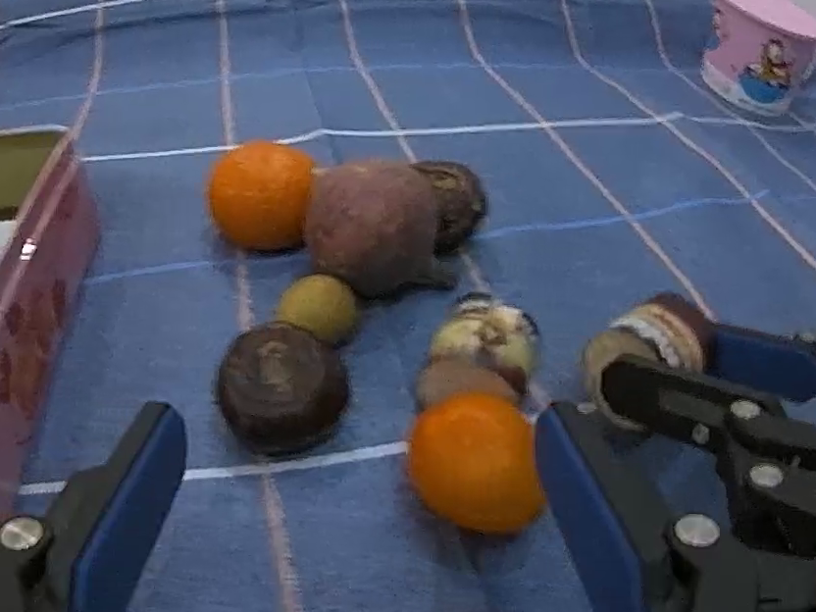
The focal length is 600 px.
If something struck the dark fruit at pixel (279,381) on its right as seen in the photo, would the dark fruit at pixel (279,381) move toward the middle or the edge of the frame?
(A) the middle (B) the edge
B
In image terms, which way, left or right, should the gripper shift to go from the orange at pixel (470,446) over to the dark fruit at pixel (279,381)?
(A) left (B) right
A
